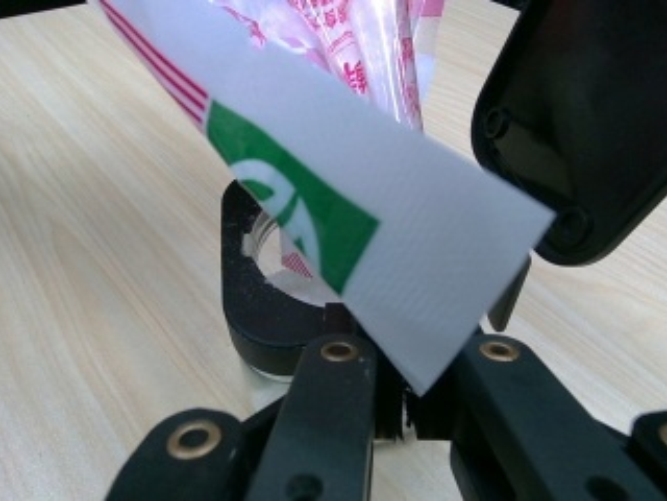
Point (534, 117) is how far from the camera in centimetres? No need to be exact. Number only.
13
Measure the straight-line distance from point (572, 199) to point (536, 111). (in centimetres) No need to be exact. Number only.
3
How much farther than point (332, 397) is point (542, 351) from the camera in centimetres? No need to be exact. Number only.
14
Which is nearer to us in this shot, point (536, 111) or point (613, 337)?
point (536, 111)
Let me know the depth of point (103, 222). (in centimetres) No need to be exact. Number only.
25
